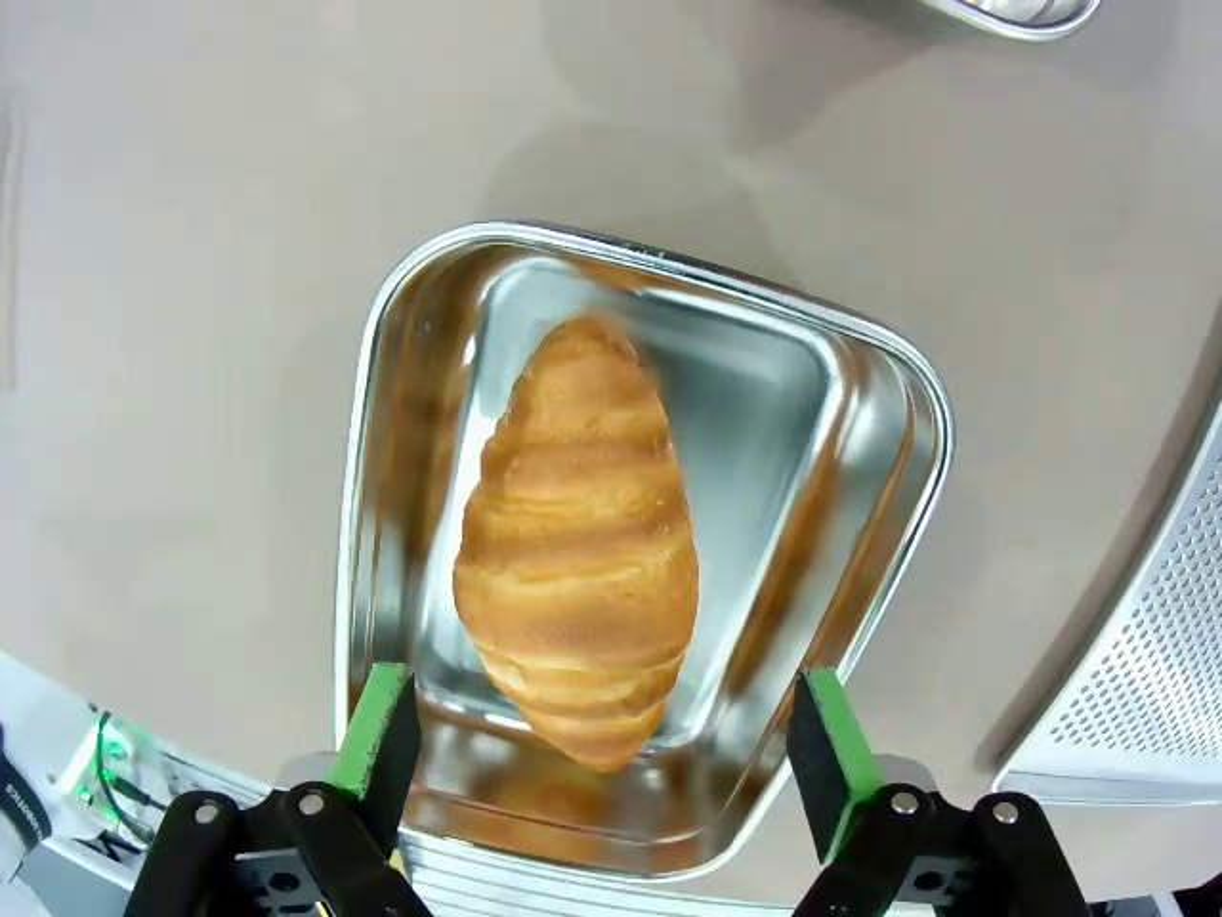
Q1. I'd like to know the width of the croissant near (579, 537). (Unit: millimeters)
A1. 63mm

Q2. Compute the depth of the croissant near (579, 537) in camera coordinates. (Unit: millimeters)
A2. 169mm

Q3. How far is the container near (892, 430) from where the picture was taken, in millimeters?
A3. 158mm

